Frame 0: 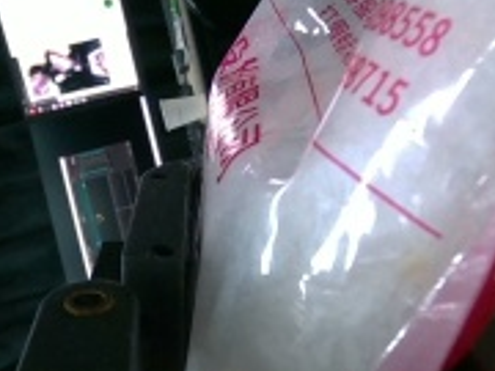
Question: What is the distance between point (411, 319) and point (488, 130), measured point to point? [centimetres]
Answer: Best guess: 2.2 cm.

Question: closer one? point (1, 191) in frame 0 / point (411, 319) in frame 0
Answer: That's point (411, 319) in frame 0.

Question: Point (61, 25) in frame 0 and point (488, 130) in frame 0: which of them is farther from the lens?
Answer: Point (61, 25) in frame 0 is farther.

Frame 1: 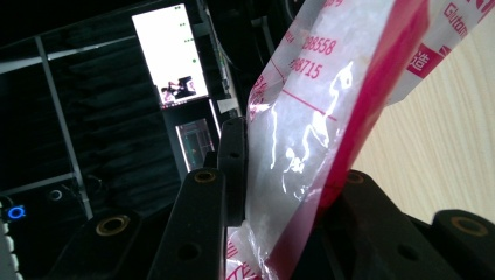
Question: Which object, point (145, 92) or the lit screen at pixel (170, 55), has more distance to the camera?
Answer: I'd go with point (145, 92).

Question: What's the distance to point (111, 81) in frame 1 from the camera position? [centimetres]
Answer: I'd say 250.5 cm.

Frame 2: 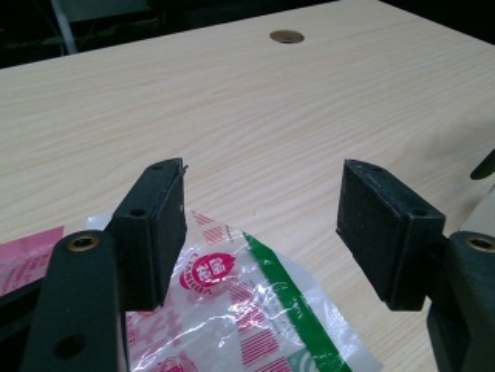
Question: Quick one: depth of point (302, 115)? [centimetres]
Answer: 34.4 cm or so.

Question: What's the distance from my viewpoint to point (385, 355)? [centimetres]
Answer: Close to 18.6 cm.

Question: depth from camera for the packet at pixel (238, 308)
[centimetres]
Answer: I'd say 16.0 cm.

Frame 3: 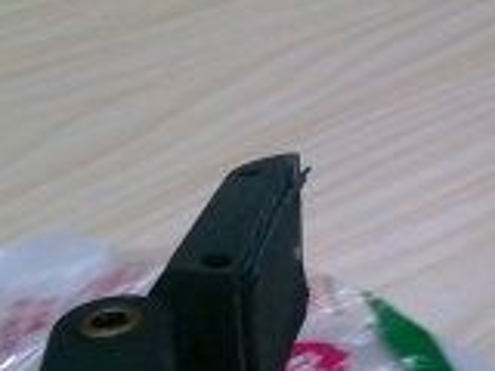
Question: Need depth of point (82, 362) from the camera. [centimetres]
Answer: Its depth is about 7.0 cm.

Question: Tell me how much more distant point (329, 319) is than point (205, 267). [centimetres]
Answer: Roughly 8.2 cm.

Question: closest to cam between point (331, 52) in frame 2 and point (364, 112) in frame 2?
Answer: Point (364, 112) in frame 2, by the look of it.

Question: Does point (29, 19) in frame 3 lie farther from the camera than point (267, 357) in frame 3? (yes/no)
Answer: Yes.

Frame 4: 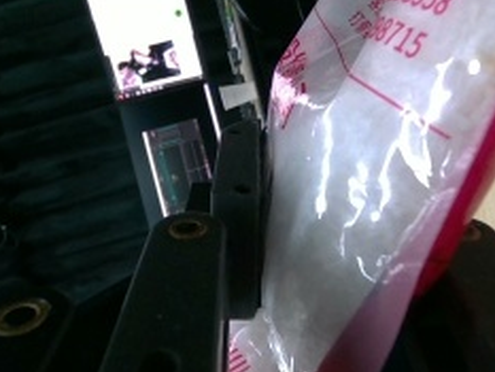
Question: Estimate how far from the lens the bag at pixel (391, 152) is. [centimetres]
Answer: It's about 6.8 cm away.

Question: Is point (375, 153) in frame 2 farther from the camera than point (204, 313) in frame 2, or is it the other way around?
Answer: Farther: point (375, 153) in frame 2

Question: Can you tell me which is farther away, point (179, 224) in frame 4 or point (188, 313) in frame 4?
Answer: Point (179, 224) in frame 4 is further away.

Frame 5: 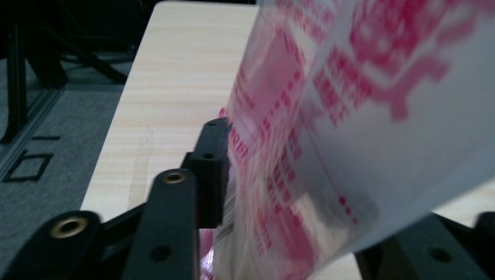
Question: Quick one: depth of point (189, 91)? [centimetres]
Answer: Maybe 24.3 cm.

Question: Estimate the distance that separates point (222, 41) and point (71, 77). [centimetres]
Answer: Somewhere around 124.3 cm.

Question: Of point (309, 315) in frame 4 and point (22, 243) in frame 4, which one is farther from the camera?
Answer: Probably point (22, 243) in frame 4.

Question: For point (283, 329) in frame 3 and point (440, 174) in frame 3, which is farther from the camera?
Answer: I think point (440, 174) in frame 3.

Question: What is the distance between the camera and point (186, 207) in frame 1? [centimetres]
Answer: Its depth is about 6.4 cm.

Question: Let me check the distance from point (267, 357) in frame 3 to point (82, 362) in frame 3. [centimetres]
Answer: I'd say 2.3 cm.

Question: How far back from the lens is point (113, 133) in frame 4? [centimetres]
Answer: Roughly 250.4 cm from the viewpoint.

